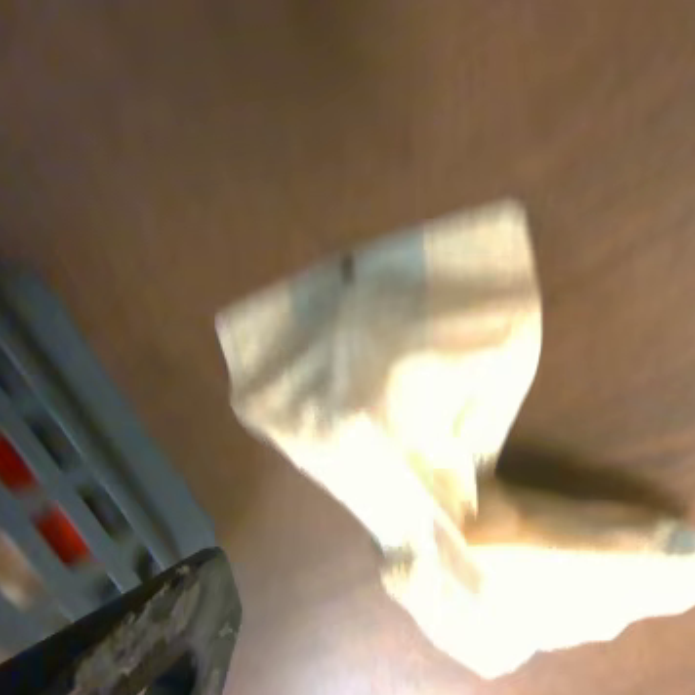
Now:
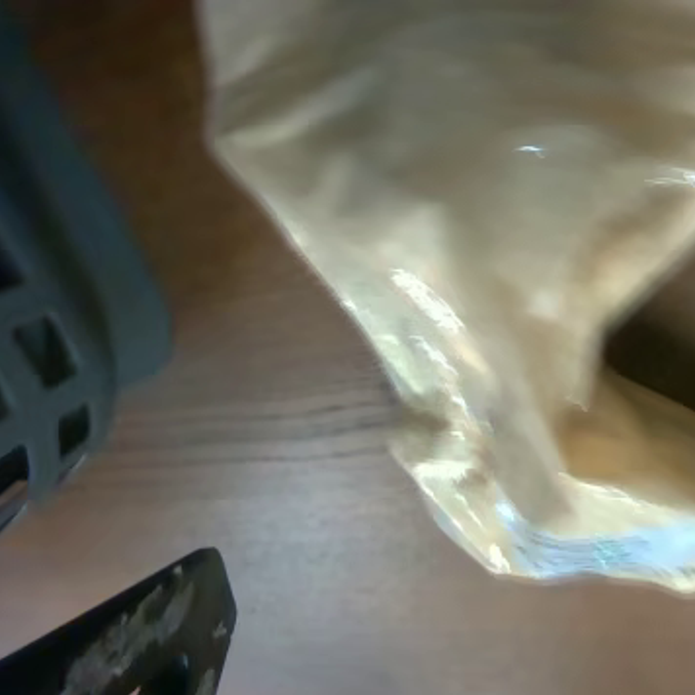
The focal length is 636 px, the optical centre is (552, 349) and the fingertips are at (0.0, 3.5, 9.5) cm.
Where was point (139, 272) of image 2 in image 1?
[193, 506]
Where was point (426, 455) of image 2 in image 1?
[405, 577]
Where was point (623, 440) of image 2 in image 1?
[505, 524]
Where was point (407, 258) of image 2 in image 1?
[354, 446]
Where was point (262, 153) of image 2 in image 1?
[267, 411]
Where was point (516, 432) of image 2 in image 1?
[444, 538]
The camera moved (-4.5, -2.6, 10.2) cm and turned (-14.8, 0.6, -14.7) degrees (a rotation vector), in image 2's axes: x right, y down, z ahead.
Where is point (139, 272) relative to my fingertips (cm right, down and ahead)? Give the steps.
In image 1: (193, 506)
Lens distortion: small
Without the rotation = (193, 506) rotated by (14.8, -0.6, 14.7) degrees = (181, 245)
Disparity in x = 181 − 139 = 42 px
Pixels from centre = 181 − 552 = -371 px
Depth = (focal length × move right − pixels from centre × move ahead) / disparity = (636 × (-4.5) − (-371) × 10.2) / 42 = (-2862 − (-3784.2)) / 42 = 922.2 / 42 = 22.0 cm
Right of the camera ≈ -14.5 cm
Down from the camera ≈ -2.7 cm
From the fingertips = (right, down, depth) − fingertips = (-14.5, -2.7, 22.0) − (0.0, 3.5, 9.5) = (-14.5, -6.2, 12.5) cm
If I closed now, would that point be between the fingertips? no
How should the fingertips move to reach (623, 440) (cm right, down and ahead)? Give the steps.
In image 1: (505, 524)
Lens distortion: small
Without the rotation = (505, 524) rotated by (14.8, -0.6, 14.7) degrees = (479, 340)
Disparity in x = 479 − 623 = -144 px
Pixels from centre = 479 − 552 = -73 px
Depth = (focal length × move right − pixels from centre × move ahead) / disparity = (636 × (-4.5) − (-73) × 10.2) / (-144) = (-2862 − (-744.6)) / (-144) = -2117.4 / (-144) = 14.7 cm
Right of the camera = (x − centre x) × depth / focal length = (623 − 552) × 14.7 / 636 = 1.6 cm
Down from the camera = (y − centre y) × depth / focal length = (440 − 349) × 14.7 / 636 = 2.1 cm
From the fingertips = (right, down, depth) − fingertips = (1.6, 2.1, 14.7) − (0.0, 3.5, 9.5) = (1.6, -1.4, 5.2) cm
If I closed now, would that point be between the fingertips? no
